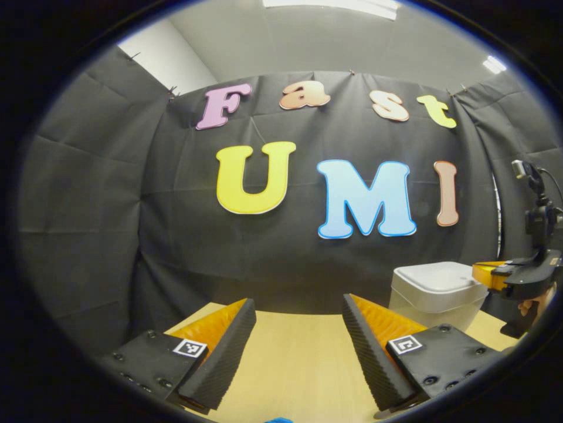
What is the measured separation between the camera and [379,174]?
25.71 inches

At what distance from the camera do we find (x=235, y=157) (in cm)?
74.0

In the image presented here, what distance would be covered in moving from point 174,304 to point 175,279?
190mm

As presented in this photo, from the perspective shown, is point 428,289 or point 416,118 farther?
point 416,118

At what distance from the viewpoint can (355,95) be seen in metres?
0.702

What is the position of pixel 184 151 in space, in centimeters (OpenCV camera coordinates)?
(-48.4, -33.5, 79.8)

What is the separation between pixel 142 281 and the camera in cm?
75.1

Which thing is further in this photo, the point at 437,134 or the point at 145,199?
the point at 145,199

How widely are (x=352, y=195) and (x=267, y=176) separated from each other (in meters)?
0.343

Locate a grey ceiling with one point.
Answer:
[331,41]

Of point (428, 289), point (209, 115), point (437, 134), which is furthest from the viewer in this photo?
point (209, 115)

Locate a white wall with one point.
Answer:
(167, 56)

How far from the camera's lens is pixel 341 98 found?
71.0 cm

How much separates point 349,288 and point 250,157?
725mm

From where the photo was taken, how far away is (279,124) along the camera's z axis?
735 millimetres

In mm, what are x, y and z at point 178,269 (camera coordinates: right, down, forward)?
(-499, 306, 763)

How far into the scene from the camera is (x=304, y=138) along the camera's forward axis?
2.355ft

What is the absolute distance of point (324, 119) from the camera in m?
0.713

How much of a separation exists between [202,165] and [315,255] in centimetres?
65.2
